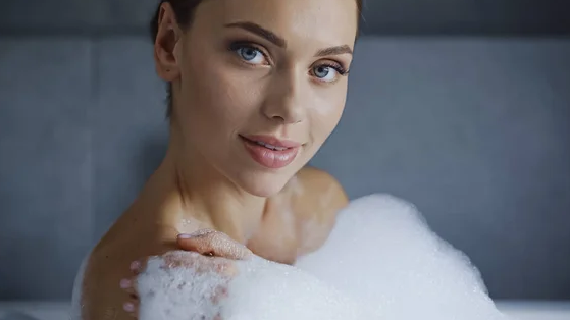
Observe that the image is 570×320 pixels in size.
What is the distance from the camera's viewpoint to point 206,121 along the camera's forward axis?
2.21 ft

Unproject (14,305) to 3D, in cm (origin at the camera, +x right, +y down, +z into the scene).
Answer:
(-48, 26, 122)

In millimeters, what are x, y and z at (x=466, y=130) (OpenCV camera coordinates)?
(363, -58, 1364)

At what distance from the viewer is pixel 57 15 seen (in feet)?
4.25

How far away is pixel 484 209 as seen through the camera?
1384mm

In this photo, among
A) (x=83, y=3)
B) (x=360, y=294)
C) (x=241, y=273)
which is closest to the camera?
(x=241, y=273)

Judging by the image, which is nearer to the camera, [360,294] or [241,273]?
[241,273]

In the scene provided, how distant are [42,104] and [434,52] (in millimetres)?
769

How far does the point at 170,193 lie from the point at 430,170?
0.77 metres

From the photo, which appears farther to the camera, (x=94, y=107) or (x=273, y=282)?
(x=94, y=107)

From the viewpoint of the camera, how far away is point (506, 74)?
135 centimetres

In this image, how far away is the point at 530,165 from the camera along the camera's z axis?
4.52 feet

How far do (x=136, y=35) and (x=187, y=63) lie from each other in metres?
0.67

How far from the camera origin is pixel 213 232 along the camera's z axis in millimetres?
629

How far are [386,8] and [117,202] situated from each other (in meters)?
0.65

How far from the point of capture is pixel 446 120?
4.46 feet

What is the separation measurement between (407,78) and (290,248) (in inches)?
22.4

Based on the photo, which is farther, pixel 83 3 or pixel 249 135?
pixel 83 3

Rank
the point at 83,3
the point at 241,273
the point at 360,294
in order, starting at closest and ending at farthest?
the point at 241,273
the point at 360,294
the point at 83,3

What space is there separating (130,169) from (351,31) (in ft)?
2.51

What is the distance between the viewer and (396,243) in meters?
1.02

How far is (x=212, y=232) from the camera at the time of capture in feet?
2.06

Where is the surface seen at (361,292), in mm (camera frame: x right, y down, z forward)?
(102, 178, 913)
